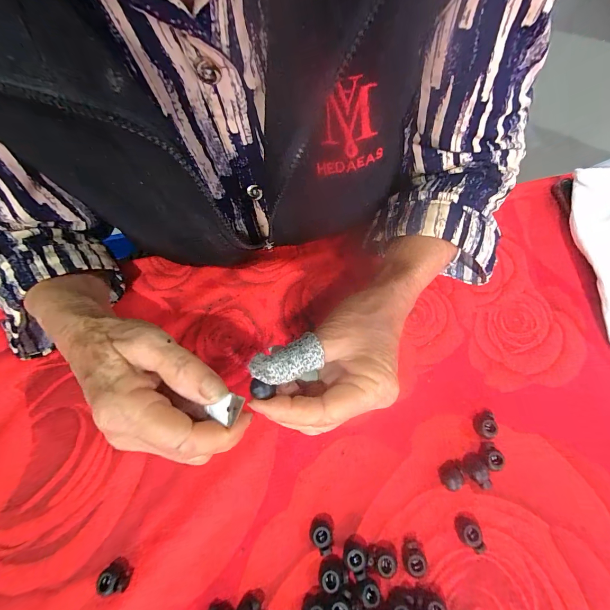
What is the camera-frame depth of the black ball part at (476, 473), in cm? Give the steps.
Opposite edges: (465, 454), (490, 487)
Physical size across the line of sight ~ 3.0 cm
Size in the image = sqrt((490 - 465)**2 + (487 - 454)**2) = 41 px
Focal length ~ 300 px
Depth = focal length * physical size / size in the image = 300 * 3.0 / 41 = 22.0 cm
